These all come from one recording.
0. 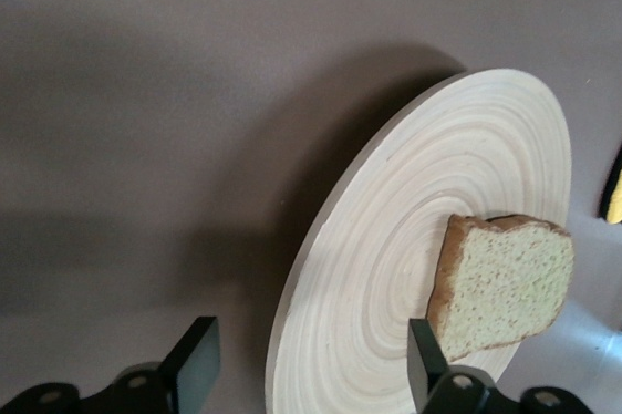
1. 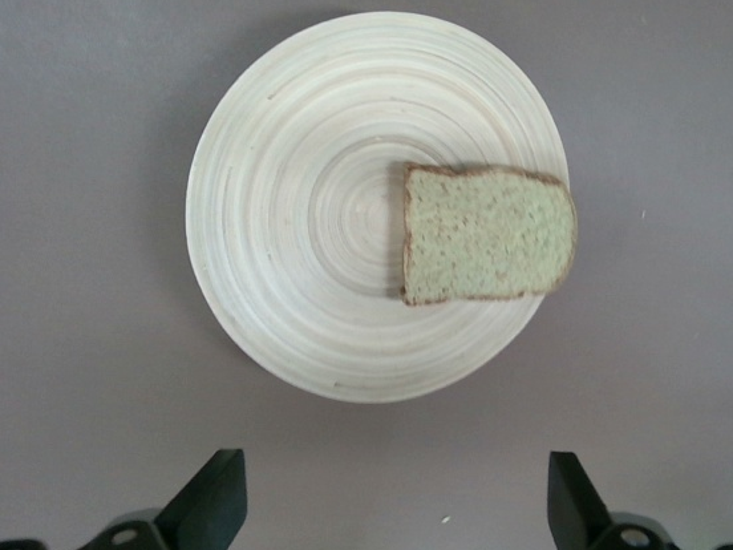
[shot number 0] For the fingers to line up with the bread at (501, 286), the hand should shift 140 mm to the right.
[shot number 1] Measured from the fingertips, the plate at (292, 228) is 275 mm away.
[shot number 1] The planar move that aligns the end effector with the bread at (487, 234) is 58 mm to the right and 83 mm up.
